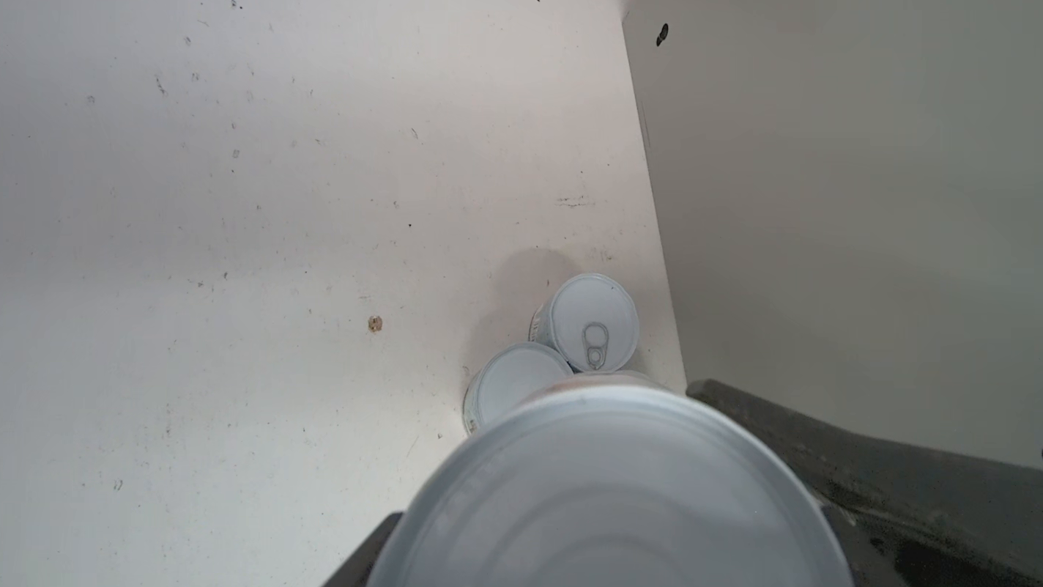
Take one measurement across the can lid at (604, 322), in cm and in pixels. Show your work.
Real size ≈ 7.1 cm
Opposite edges: (551, 322), (638, 322)
Size in pixels = 638 − 551 = 87 px
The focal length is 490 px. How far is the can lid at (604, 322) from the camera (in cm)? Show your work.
Distance from the camera = focal length × real size / size in pixels = 490 × 7.1 / 87 = 40.0 cm
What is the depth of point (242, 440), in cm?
32.2
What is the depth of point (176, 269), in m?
0.338
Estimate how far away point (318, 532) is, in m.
0.322
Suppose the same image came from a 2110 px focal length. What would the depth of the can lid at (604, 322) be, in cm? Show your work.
Distance from the camera = focal length × real size / size in pixels = 2110 × 7.1 / 87 = 172.2 cm
